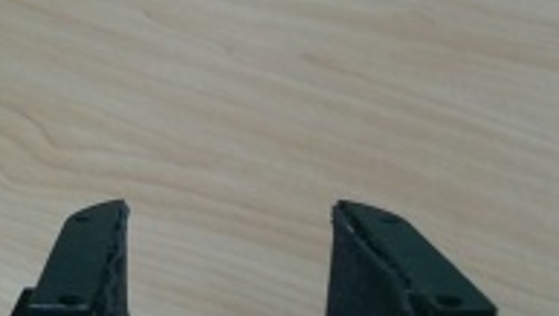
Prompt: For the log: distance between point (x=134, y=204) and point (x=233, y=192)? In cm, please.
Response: 3.8

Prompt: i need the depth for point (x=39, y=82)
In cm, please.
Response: 28.8

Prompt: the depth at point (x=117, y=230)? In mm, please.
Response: 90

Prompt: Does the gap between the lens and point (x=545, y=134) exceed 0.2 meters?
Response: yep

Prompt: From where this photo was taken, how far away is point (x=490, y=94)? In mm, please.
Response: 300

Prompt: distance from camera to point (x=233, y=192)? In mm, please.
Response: 244

